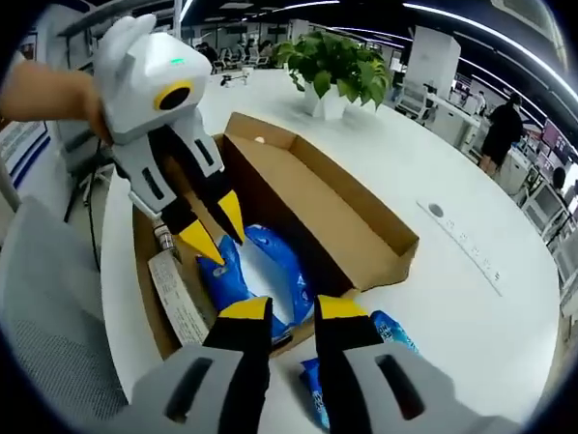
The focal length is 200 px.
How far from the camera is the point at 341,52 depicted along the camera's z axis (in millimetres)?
401

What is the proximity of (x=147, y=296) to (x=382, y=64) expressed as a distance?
705 millimetres

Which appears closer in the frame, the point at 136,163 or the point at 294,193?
the point at 136,163

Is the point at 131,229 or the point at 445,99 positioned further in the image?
the point at 445,99

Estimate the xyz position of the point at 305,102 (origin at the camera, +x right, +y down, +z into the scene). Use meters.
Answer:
(0.056, -0.385, 0.610)

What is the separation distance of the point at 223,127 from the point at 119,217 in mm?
372

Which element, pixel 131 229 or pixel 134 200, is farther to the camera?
pixel 131 229

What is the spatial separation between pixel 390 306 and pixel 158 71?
0.31 meters

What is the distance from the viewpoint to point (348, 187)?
315 mm

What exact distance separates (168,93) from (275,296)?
17.3cm

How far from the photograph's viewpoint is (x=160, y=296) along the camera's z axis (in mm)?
145

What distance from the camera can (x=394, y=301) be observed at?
222 millimetres

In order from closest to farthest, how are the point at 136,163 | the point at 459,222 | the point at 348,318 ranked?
the point at 348,318 → the point at 136,163 → the point at 459,222

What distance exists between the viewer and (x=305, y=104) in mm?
614

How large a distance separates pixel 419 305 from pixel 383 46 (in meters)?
6.45

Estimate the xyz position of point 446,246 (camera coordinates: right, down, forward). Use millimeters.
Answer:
(283, 58, 286)

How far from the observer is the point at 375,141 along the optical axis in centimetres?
52.7

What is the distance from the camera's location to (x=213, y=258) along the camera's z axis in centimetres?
16.0

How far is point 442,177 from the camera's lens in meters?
0.45

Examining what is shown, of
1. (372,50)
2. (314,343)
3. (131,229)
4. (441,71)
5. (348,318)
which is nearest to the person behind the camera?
(348,318)

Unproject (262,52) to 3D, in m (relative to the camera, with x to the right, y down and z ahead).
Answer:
(-0.789, -4.705, 4.409)

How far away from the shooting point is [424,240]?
293mm

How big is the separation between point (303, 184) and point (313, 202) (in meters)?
0.05
